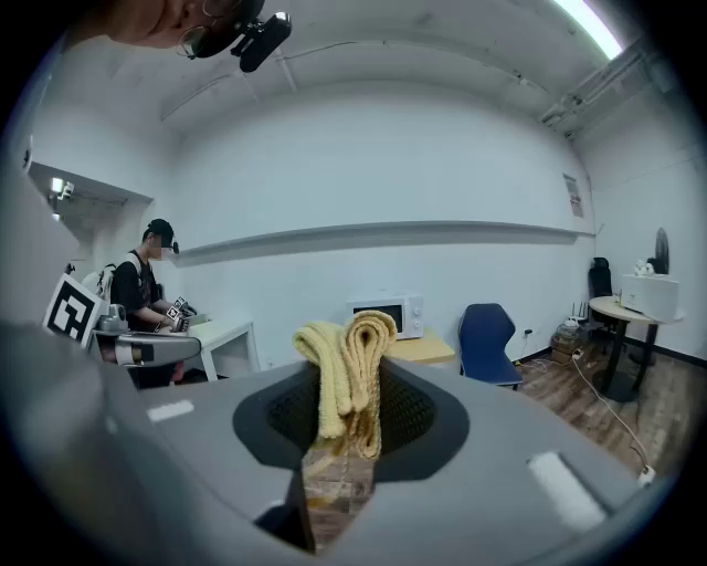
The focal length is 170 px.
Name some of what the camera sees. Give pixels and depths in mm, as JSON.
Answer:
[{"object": "folded yellow cloth", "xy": [351, 347], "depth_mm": 101}]

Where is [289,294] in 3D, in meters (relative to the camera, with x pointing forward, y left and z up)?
(1.393, 0.544, -0.133)

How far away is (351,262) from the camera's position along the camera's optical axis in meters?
1.354

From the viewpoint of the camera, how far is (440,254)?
1.293 metres

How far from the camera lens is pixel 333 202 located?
1188 millimetres

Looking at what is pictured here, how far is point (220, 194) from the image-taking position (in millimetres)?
1243

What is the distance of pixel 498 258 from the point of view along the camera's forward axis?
125.0 centimetres

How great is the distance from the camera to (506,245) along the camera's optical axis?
123.6 cm

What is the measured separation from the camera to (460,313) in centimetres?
129.6

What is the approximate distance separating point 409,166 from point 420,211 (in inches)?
15.49

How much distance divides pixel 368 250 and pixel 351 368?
1.286 metres

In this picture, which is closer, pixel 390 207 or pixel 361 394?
pixel 361 394

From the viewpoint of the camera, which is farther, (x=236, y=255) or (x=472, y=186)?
(x=236, y=255)

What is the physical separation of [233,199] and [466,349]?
2359 mm

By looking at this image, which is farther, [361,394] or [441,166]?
[441,166]

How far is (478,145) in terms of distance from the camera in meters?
1.058

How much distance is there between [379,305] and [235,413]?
913 millimetres

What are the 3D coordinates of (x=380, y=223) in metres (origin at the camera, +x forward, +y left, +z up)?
(1.203, -0.208, 0.415)
